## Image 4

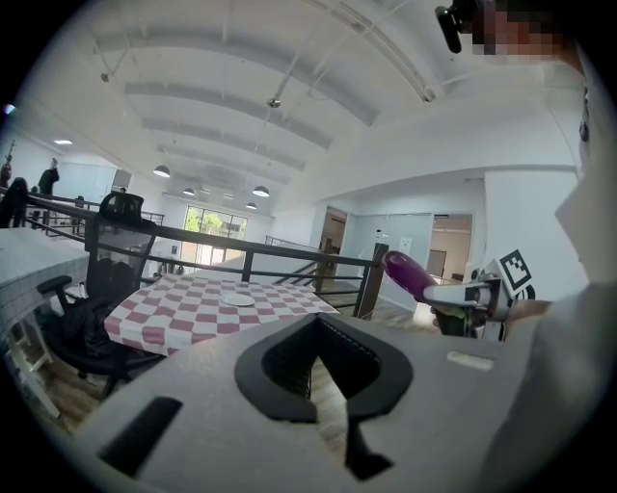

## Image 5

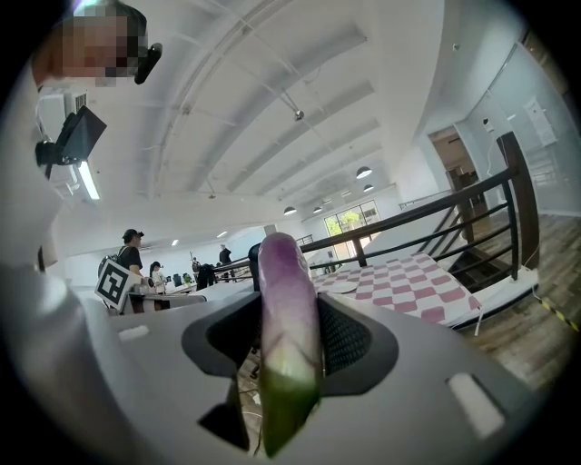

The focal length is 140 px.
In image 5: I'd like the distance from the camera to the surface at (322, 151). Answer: 4.37m
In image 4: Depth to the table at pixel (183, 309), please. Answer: 0.46m
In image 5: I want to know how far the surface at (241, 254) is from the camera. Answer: 5.92m
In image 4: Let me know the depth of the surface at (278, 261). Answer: 2.67m
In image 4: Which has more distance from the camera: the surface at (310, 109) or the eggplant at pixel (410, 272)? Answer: The surface at (310, 109)
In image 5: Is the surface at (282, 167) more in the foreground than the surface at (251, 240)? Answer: Yes
